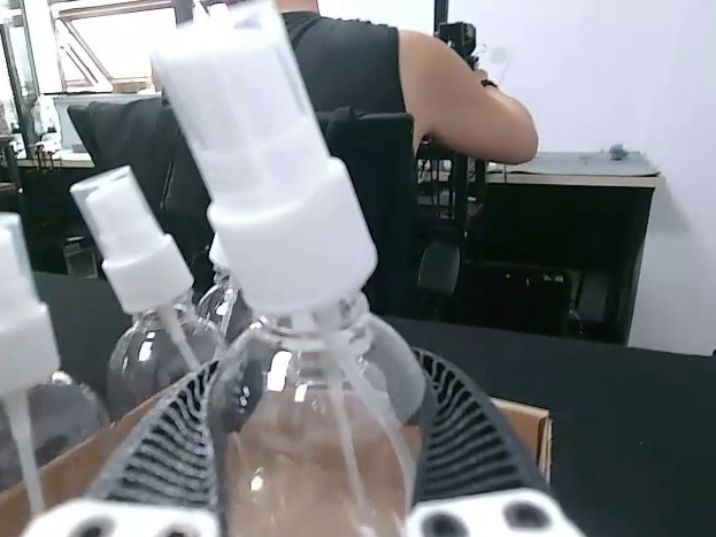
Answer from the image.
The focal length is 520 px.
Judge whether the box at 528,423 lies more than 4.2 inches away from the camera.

yes

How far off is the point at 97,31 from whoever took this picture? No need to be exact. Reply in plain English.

The depth of the point at 97,31 is 102 inches.

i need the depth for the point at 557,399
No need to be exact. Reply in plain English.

From where the picture was taken, the point at 557,399 is about 12 inches away.

